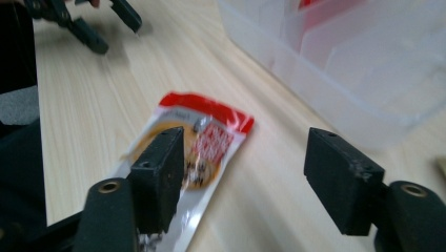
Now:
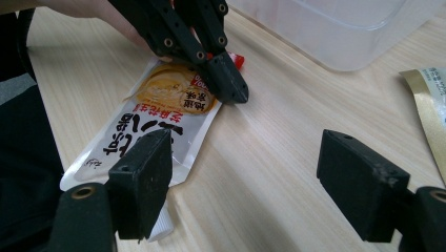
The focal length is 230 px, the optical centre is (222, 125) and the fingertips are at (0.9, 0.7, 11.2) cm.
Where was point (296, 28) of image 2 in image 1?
[313, 93]
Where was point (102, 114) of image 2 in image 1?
[98, 171]
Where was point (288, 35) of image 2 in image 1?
[306, 96]
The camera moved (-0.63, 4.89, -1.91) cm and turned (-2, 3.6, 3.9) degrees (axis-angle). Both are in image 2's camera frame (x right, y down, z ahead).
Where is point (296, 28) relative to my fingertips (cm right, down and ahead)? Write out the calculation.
Match in image 1: (313, 93)
Lens distortion: small
Corrected for the turn = (313, 93) rotated by (2, -3.6, -3.9) degrees = (295, 80)
Shift in y = 80 - 28 = 52 px
Pixels from centre = 80 - 125 = -45 px
Depth = (focal length * move down - pixels from centre * move ahead) / shift = (230 * 4.89 - (-45) * (-1.91)) / 52 = (1124.7 - 85.95) / 52 = 1038.75 / 52 = 20.0 cm
Right of the camera ≈ 6.5 cm
Down from the camera ≈ -8.6 cm
From the fingertips = (right, down, depth) - fingertips = (6.5, -8.6, 20.0) - (0.9, 0.7, 11.2) = (5.6, -9.3, 8.8) cm
Between the fingers? no
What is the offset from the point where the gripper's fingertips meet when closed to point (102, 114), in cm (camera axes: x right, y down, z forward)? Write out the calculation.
Match in image 1: (98, 171)
Lens distortion: small
Corrected for the turn = (98, 171) rotated by (2, -3.6, -3.9) degrees = (83, 173)
Shift in y = 173 - 114 = 59 px
Pixels from centre = 173 - 125 = 48 px
Depth = (focal length * move down - pixels from centre * move ahead) / shift = (230 * 4.89 - 48 * (-1.91)) / 59 = (1124.7 - (-91.68)) / 59 = 1216.38 / 59 = 20.6 cm
Right of the camera = (x - centre x) * depth / focal length = (102 - 222) * 20.6 / 230 = -10.7 cm
Down from the camera = (y - centre y) * depth / focal length = (114 - 125) * 20.6 / 230 = -1.0 cm
From the fingertips = (right, down, depth) - fingertips = (-10.7, -1.0, 20.6) - (0.9, 0.7, 11.2) = (-11.6, -1.7, 9.4) cm
Between the fingers? no
